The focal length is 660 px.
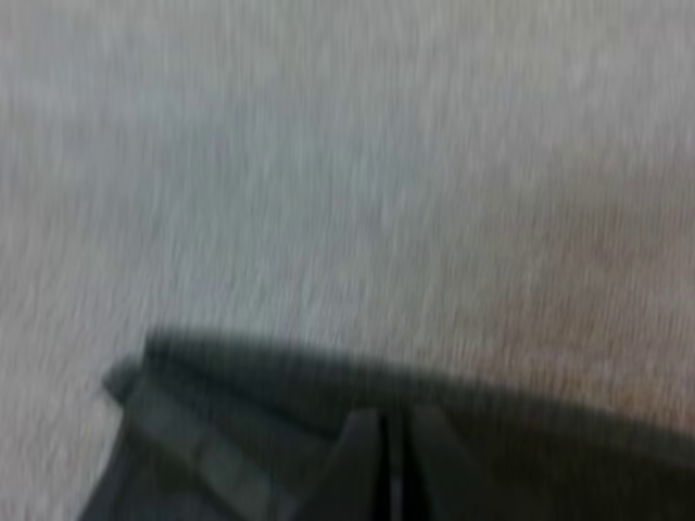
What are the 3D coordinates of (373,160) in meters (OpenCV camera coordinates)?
(0.008, -0.049, 0.290)

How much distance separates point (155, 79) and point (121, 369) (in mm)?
138

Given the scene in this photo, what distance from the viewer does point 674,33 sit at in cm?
27.9

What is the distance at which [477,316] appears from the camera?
264 mm

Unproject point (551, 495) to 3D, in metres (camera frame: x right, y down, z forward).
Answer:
(0.073, 0.083, 0.247)

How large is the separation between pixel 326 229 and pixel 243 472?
10.6cm

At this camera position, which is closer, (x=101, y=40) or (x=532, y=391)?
(x=532, y=391)

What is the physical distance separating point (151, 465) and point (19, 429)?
2.55 inches

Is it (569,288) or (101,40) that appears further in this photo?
(101,40)

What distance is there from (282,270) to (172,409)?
74 mm

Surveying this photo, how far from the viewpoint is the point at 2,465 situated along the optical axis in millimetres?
288

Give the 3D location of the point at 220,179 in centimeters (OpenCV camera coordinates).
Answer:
(-6.1, -4.1, 30.0)

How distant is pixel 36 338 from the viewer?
0.980 ft

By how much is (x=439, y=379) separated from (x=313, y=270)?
0.070 metres

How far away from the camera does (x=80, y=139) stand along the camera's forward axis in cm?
31.7

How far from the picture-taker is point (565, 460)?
249 mm

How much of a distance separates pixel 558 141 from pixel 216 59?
16.2cm

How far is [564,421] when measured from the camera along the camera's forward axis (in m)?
0.250

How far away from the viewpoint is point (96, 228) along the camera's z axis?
0.305m

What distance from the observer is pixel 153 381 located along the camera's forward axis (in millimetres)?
282
